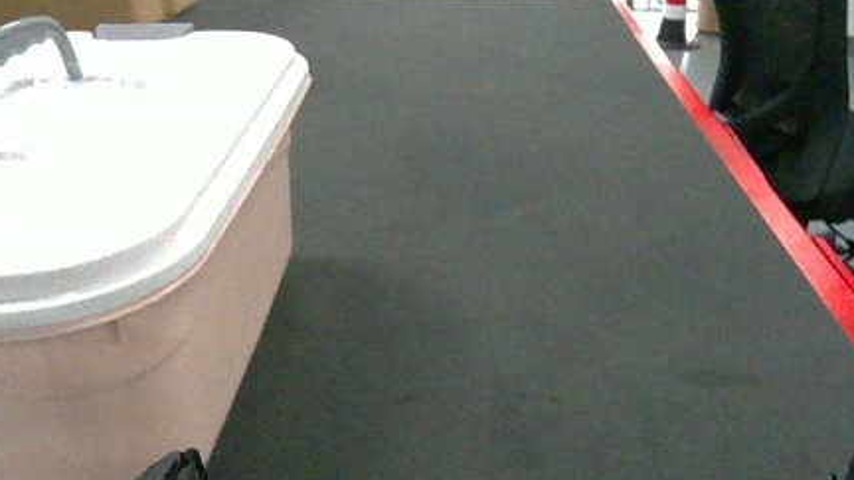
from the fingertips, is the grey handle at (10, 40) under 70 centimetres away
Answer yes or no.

Yes.

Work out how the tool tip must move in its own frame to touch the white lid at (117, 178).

Left by 14.9 centimetres; down by 5.2 centimetres; forward by 23.1 centimetres.

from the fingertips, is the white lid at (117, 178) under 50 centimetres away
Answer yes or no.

Yes.

